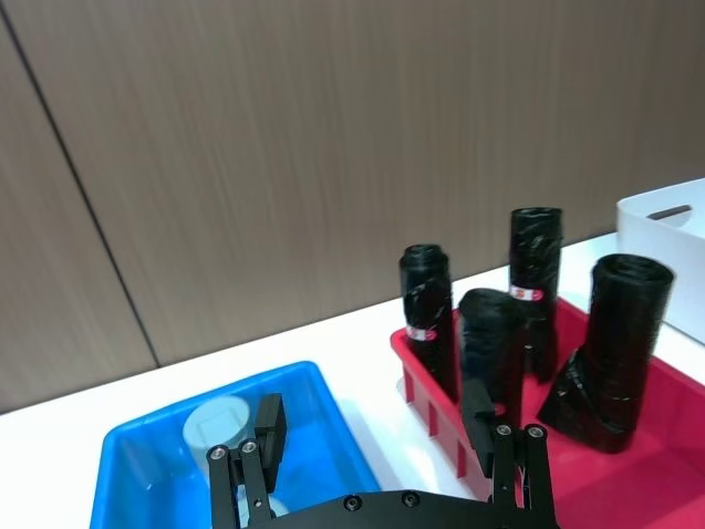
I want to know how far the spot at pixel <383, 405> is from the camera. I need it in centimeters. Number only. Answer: 43.4
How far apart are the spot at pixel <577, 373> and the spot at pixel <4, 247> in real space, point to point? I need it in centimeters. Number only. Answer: 53.6
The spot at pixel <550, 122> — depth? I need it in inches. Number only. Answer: 22.5
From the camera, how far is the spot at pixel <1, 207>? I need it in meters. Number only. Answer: 0.413
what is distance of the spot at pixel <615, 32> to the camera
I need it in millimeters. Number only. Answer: 545
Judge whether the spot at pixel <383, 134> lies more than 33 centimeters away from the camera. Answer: Yes.
